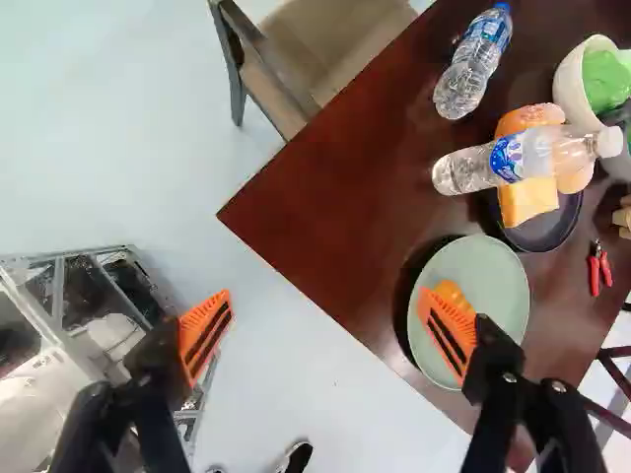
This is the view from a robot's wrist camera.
Q: From the camera, how far is the spot at 374,340? A rough figure will do.
A: 35 centimetres.
Q: What distance is there between the spot at 374,340 and the spot at 307,368? A rough figure will do.
A: 89 centimetres.
Q: Quick one: depth of the spot at 409,175? A rough figure will do.
A: 35 centimetres.
Q: What's the 3D distance the spot at 92,89 to the spot at 290,423? A rough figure will do.
A: 157 centimetres.
Q: Tell me how far into the scene the spot at 90,324 sits, measured from the camera. A rough figure will do.
A: 52 centimetres.
Q: the spot at 307,368 or the spot at 92,89 nearer to camera
A: The spot at 92,89.
